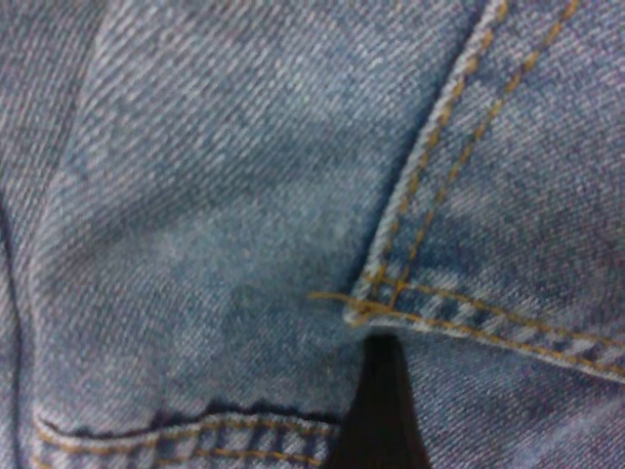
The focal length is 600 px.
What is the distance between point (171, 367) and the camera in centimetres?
11.9

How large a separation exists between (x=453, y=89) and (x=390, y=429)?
2.48 inches

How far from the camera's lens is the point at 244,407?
0.405 ft

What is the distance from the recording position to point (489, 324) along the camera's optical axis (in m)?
0.12

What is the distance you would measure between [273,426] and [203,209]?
4.7 cm

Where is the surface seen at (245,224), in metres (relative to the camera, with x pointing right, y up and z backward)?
(-0.014, 0.003, -0.114)

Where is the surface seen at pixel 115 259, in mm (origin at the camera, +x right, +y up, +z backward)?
(-39, -4, -114)

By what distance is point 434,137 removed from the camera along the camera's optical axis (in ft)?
0.38

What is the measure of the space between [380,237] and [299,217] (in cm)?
1.6

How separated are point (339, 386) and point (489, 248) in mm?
42

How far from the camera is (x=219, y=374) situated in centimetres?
12.1

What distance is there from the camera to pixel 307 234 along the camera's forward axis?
0.375ft

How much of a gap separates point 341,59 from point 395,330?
54mm

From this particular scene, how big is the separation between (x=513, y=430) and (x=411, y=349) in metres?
0.03

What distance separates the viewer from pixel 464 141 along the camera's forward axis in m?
0.12

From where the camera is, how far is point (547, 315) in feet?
0.40

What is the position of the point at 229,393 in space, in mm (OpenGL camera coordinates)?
(-18, -31, -122)

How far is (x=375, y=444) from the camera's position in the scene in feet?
0.28
